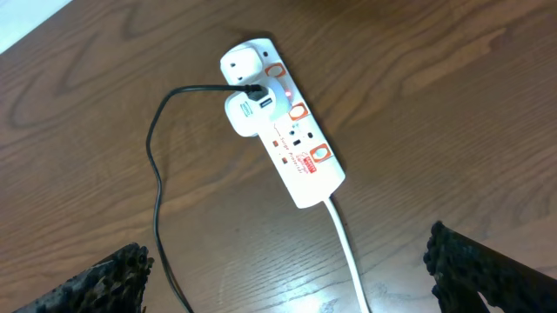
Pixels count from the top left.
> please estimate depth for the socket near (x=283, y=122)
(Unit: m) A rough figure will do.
0.32 m
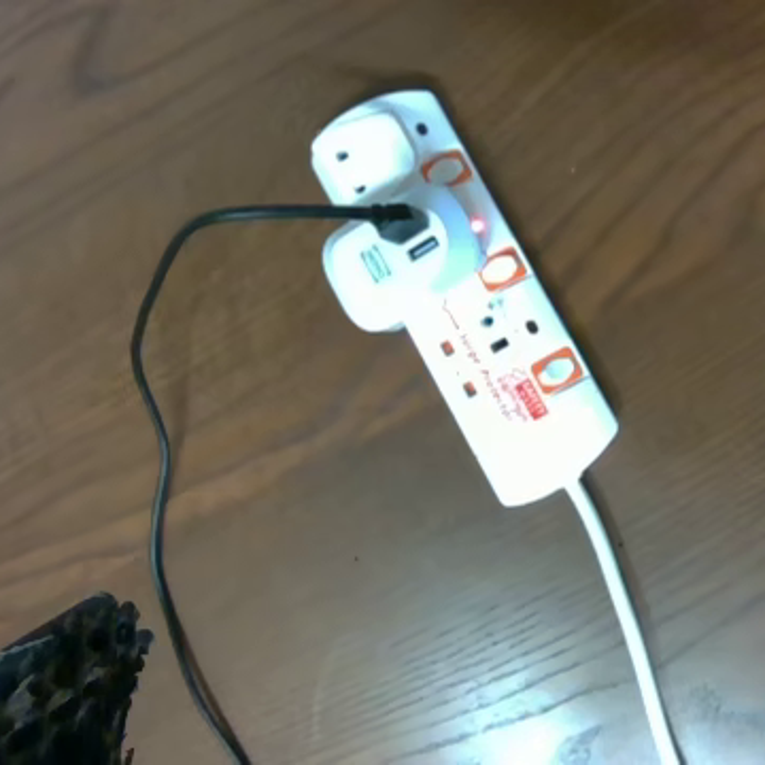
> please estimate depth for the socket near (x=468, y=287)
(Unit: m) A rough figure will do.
0.32 m
